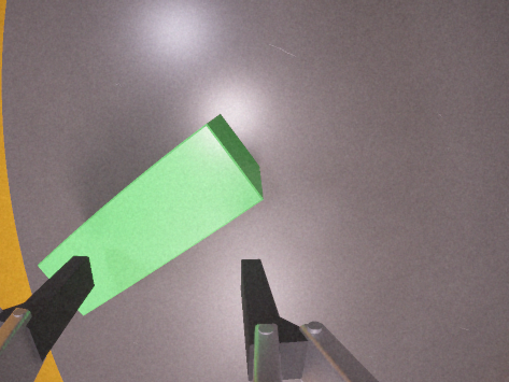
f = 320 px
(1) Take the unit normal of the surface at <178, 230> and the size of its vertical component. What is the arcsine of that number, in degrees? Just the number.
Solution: 90
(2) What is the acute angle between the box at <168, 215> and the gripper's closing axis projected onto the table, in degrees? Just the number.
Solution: 36
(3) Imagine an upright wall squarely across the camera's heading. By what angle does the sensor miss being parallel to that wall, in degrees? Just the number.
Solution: 72
